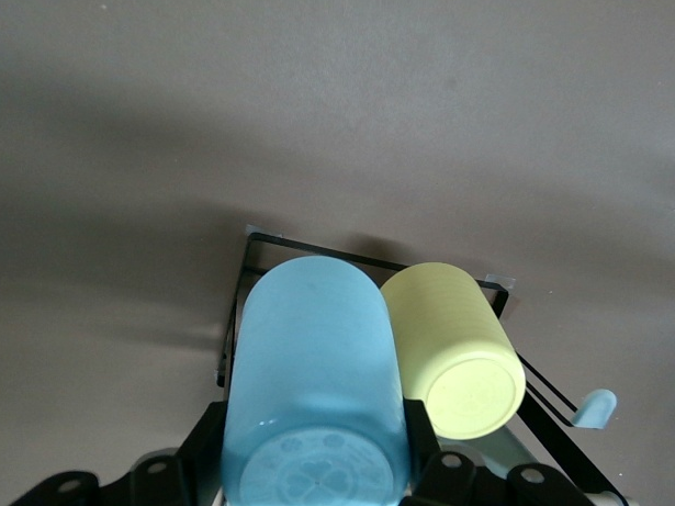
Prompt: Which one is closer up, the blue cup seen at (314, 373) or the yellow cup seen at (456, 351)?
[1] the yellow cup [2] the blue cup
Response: [2]

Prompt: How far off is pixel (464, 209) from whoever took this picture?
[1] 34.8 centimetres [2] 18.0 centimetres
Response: [1]

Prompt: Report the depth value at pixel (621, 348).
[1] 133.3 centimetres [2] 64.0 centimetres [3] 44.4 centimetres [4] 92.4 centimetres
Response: [3]

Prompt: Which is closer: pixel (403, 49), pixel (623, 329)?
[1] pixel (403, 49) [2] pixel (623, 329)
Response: [1]

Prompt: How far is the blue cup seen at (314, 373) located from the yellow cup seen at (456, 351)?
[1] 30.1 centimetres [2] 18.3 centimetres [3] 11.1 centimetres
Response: [3]

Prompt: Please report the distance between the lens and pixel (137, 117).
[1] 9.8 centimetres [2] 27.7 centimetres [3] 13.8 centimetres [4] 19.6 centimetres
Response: [2]

